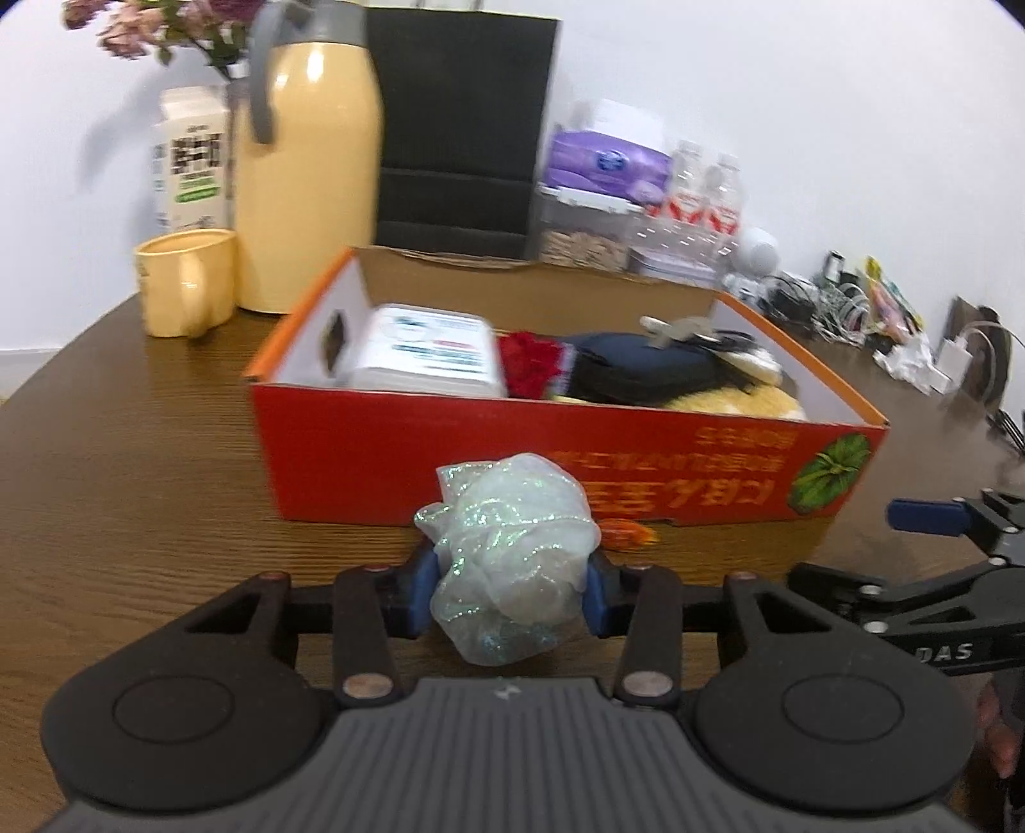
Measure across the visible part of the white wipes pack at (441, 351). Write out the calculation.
Real size ≈ 6.2 cm
Edge pixels: (358, 346), (498, 355)
Size in pixels = √((498 - 358)² + (355 - 346)²) = 140 px
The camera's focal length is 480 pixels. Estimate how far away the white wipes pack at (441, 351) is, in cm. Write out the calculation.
Distance = focal length × real size / size in pixels = 480 × 6.2 / 140 = 21.3 cm
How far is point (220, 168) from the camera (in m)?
0.387
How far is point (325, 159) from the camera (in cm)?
32.9
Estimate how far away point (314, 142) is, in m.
0.314
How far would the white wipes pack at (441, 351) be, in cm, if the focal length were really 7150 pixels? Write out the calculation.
Distance = focal length × real size / size in pixels = 7150 × 6.2 / 140 = 316.6 cm
